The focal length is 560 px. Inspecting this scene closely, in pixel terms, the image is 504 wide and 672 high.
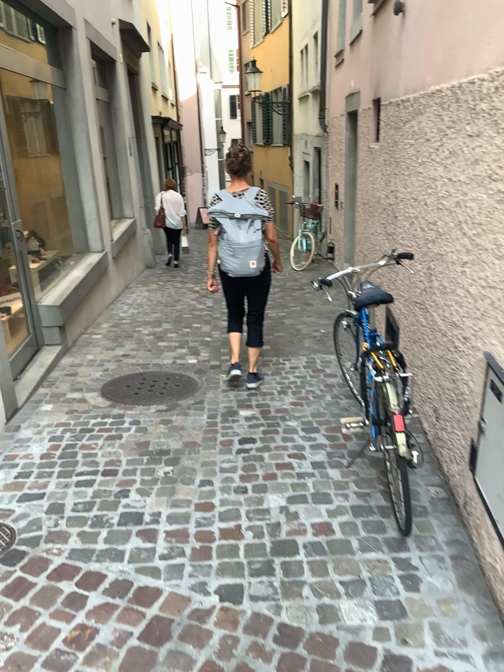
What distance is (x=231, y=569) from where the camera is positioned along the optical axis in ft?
6.68

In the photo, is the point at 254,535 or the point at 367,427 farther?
the point at 367,427

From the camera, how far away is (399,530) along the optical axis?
7.41 feet

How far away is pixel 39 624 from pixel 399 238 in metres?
3.05

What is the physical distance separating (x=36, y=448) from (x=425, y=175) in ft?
8.17

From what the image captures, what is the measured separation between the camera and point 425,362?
2922 millimetres

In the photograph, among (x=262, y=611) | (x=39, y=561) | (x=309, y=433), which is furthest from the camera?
(x=309, y=433)

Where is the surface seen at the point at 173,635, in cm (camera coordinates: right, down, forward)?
(-24, 96, 176)

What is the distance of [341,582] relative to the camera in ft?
6.48

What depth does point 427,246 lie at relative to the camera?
9.57 ft

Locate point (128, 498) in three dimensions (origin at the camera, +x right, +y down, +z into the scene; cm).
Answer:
(-54, 75, 247)

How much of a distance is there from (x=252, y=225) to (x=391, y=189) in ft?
3.83

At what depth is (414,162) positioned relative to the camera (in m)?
3.19

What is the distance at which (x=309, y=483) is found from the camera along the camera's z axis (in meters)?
2.61

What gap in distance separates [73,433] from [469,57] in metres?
2.62

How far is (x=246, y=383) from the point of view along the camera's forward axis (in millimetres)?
3881

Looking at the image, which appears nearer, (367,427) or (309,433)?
(367,427)

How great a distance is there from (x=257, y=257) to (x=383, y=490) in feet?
5.51

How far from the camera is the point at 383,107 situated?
416 centimetres

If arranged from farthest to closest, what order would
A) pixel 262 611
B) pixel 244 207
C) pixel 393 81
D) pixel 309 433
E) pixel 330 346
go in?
pixel 330 346
pixel 393 81
pixel 244 207
pixel 309 433
pixel 262 611

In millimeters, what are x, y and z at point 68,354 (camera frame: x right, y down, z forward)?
(-1479, 209, 4543)

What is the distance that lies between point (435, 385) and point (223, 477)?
1.10 meters

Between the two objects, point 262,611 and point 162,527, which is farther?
point 162,527
